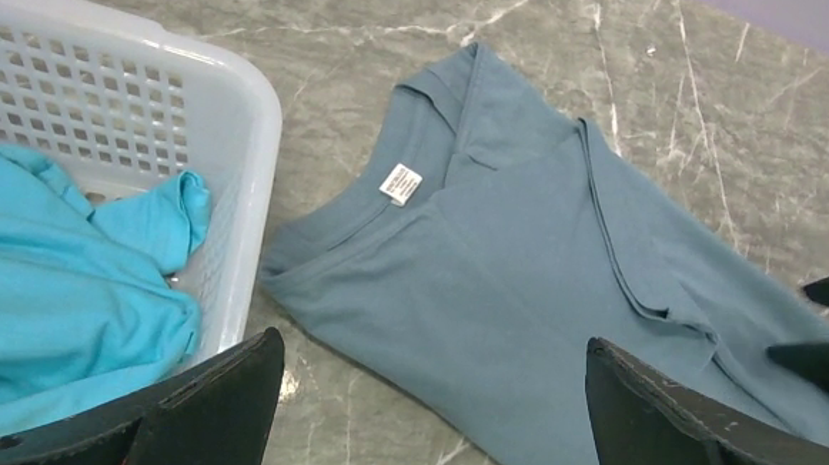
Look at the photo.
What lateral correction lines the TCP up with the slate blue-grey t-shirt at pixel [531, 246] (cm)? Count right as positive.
+6.0
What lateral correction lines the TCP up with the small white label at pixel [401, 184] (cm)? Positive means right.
-3.4
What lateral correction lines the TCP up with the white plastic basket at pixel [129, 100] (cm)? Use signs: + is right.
-16.1
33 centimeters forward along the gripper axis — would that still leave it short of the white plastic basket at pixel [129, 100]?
No.
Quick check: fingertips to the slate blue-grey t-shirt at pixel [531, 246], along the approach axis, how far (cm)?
20.5
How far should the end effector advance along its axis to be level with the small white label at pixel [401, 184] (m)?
0.221
